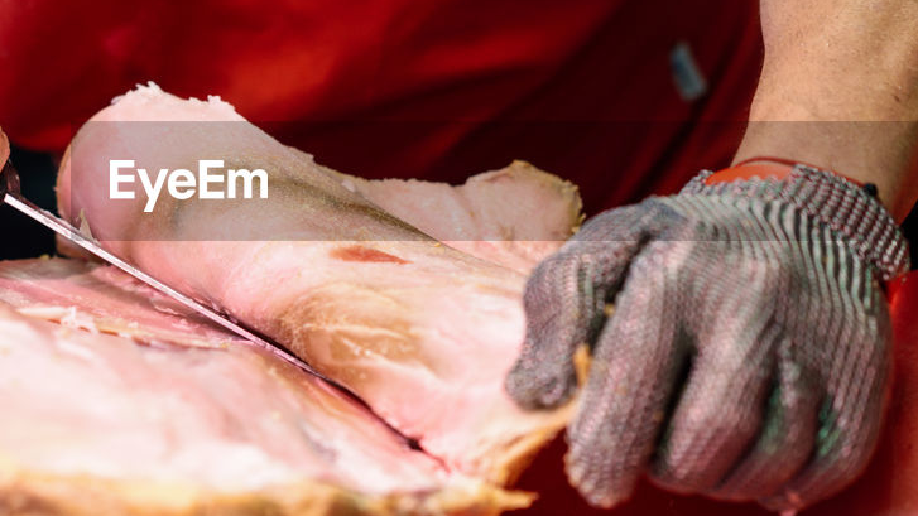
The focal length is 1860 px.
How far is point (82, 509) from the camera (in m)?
0.648
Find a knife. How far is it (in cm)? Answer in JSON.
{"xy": [5, 188], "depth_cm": 91.2}
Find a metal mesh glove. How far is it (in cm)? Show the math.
Pixel: (719, 340)
Opposite edges: (522, 404), (907, 269)
Size in pixels = sqrt((907 - 522)^2 + (404 - 269)^2) = 408 px
Real size ≈ 15.6 cm
Distance from the camera = focal length * real size / size in pixels = 1860 * 15.6 / 408 = 71.1 cm
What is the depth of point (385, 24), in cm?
106.7
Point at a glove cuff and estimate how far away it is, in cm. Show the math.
Pixel: (826, 211)
Opposite edges: (701, 170), (907, 242)
Size in pixels = sqrt((907 - 701)^2 + (242 - 170)^2) = 218 px
Real size ≈ 8.9 cm
Distance from the camera = focal length * real size / size in pixels = 1860 * 8.9 / 218 = 75.9 cm
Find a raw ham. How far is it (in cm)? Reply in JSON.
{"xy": [181, 408], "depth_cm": 71.4}
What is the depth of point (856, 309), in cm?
72.0
